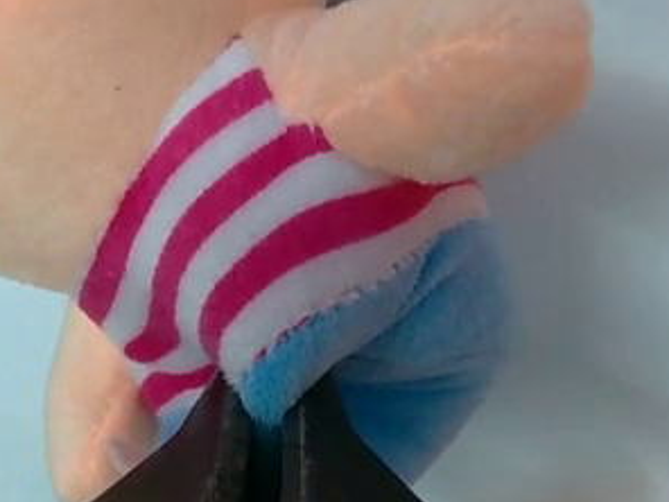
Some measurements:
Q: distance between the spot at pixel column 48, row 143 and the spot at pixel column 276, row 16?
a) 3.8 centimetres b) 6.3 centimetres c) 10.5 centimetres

a

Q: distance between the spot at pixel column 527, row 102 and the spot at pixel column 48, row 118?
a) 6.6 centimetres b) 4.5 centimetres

a

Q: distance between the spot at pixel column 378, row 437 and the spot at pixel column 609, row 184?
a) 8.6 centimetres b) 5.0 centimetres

a

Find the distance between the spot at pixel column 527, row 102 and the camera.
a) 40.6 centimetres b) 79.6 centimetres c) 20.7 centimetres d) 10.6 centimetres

d

